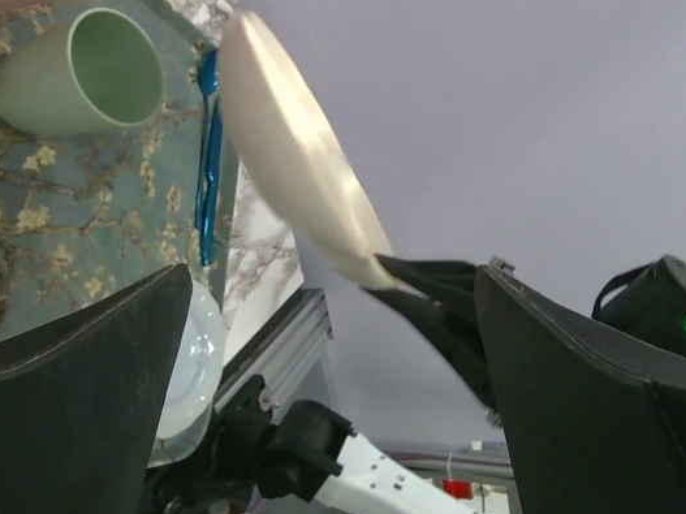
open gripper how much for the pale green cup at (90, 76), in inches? A gripper closing on the pale green cup at (90, 76) needs an opening of about 2.7in.
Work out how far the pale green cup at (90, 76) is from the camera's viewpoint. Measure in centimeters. The z-distance from the camera to the pale green cup at (90, 76) is 37.9cm.
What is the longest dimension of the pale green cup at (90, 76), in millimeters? Judging from the image, the pale green cup at (90, 76) is about 115mm long.
